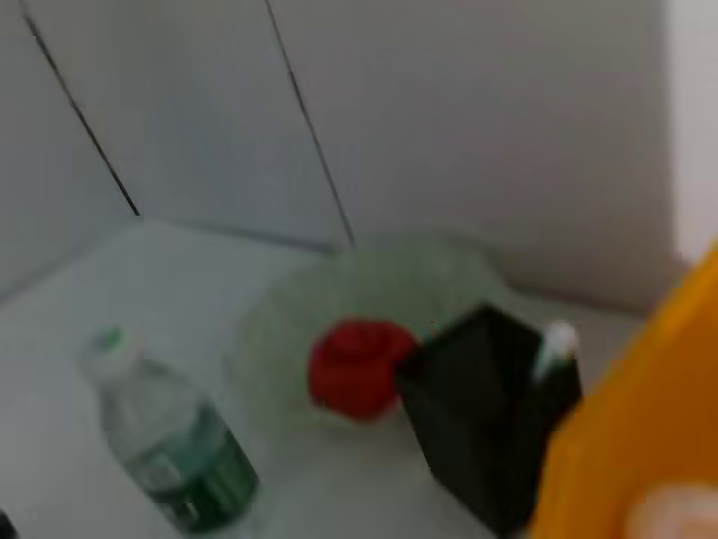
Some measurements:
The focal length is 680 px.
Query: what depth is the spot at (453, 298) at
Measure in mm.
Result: 540
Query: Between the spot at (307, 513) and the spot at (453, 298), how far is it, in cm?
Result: 19.9
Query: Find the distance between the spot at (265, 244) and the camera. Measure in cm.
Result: 78.7
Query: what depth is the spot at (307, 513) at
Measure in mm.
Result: 441
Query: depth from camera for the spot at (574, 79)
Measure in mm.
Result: 414
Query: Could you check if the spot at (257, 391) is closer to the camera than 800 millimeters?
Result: yes
